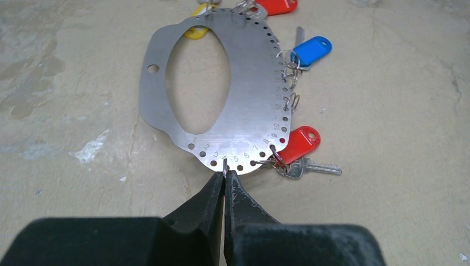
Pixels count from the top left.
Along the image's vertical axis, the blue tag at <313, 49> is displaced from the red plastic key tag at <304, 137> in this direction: up.
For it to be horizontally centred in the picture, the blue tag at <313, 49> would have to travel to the left.
